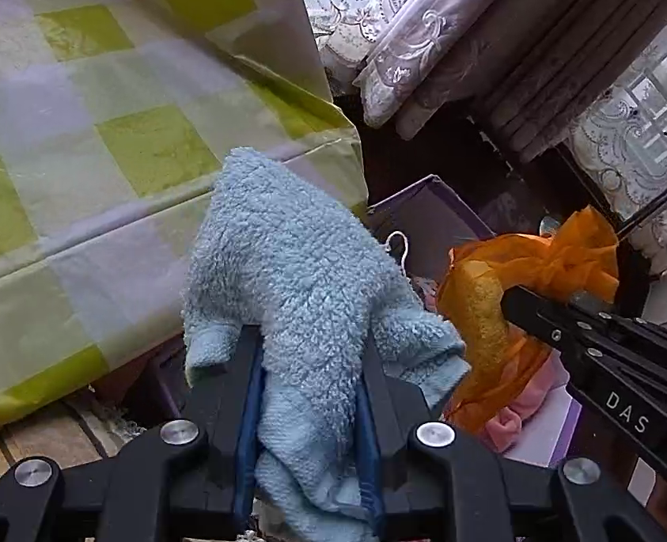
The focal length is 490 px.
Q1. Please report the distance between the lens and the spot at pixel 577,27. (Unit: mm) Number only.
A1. 1290

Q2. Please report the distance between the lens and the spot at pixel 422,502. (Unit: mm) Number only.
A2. 71

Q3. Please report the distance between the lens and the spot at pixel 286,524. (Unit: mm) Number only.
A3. 90

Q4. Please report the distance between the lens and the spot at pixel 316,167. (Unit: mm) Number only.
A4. 302

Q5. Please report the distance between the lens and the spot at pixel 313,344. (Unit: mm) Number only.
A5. 99

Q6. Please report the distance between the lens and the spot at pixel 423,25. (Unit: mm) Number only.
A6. 1055

